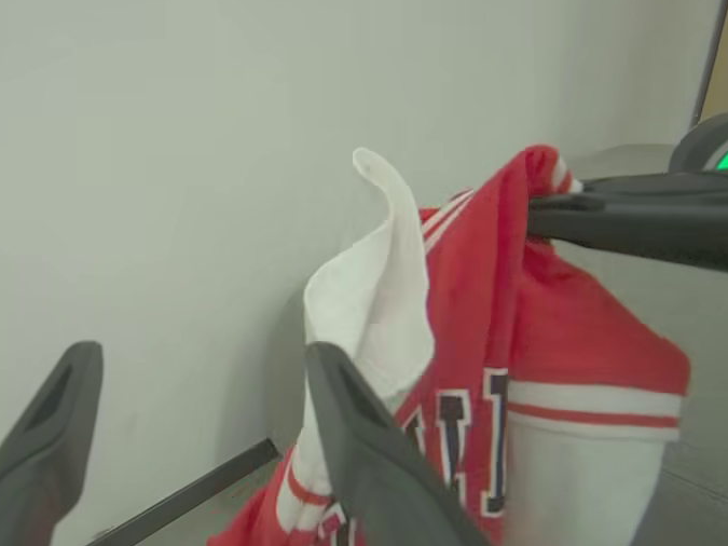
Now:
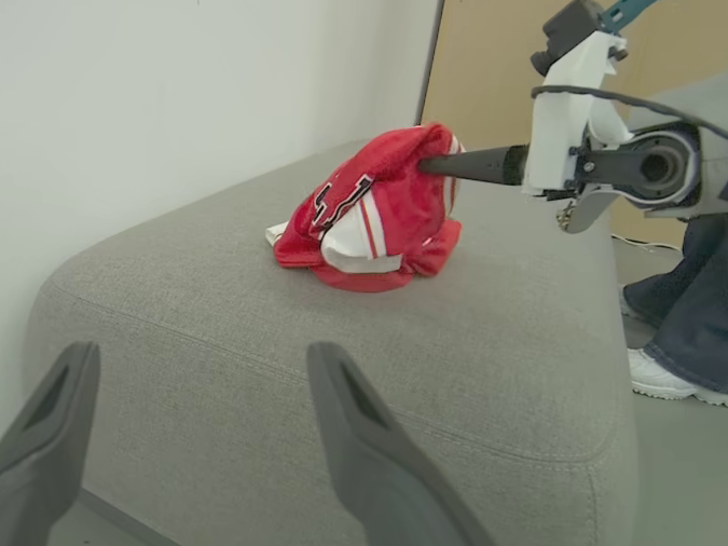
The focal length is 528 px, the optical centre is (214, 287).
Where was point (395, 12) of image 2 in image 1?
[657, 7]
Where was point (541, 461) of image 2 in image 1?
out of view
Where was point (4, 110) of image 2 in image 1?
[262, 162]
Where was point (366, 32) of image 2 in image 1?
[618, 36]
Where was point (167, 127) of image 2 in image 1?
[395, 161]
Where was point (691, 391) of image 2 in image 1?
out of view
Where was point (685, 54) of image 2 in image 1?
out of view
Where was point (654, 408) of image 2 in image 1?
out of view
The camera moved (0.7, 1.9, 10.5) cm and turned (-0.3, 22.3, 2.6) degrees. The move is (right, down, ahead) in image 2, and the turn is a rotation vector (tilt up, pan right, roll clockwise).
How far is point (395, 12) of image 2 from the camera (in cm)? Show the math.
Match in image 1: (657, 7)
Lens distortion: too large to triangulate
Depth by eye ≈ 127.2 cm
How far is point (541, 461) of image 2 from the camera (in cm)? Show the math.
Match in image 1: out of view, so can't triangulate
Depth by eye ≈ 33.1 cm
